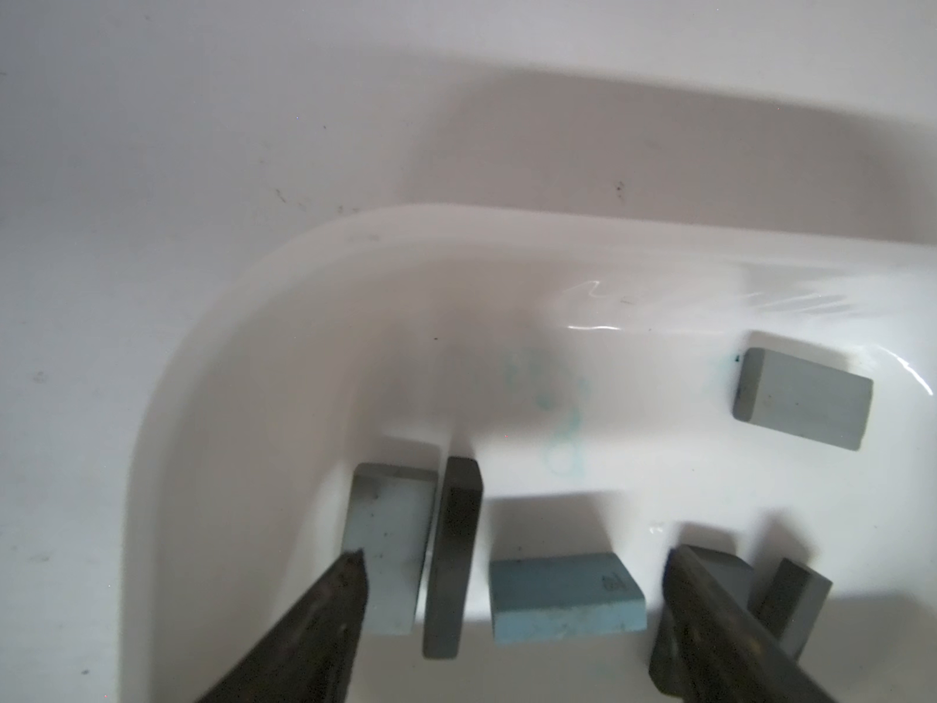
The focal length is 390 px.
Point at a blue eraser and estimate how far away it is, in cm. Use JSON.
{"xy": [564, 599], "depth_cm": 11.6}
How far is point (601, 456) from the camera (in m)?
0.134
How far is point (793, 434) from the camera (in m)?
0.136
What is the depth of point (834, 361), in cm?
14.3
